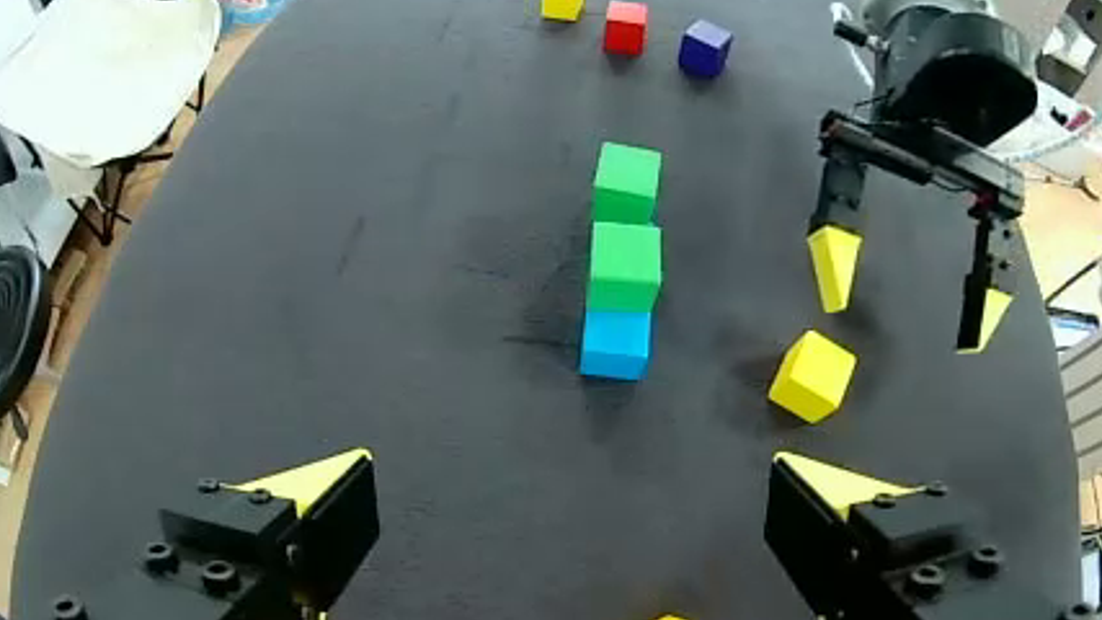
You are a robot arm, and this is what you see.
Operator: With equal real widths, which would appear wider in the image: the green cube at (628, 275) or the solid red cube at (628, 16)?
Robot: the green cube
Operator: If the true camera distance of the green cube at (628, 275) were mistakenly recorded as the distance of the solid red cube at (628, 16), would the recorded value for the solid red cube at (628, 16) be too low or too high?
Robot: too low
